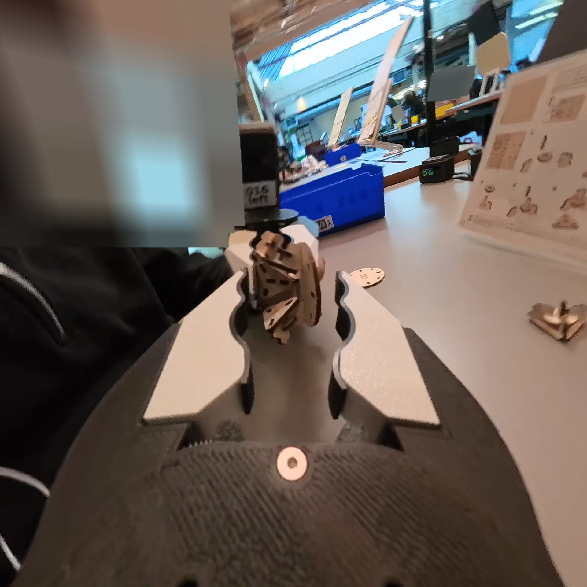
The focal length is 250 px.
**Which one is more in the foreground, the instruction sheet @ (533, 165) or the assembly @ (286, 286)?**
assembly

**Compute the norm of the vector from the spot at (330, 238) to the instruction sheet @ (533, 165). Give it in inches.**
13.1

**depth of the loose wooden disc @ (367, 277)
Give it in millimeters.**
342

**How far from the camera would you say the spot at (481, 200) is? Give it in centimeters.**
31.7

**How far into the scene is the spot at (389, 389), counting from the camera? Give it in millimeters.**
69

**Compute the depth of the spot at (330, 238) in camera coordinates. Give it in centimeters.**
54.4

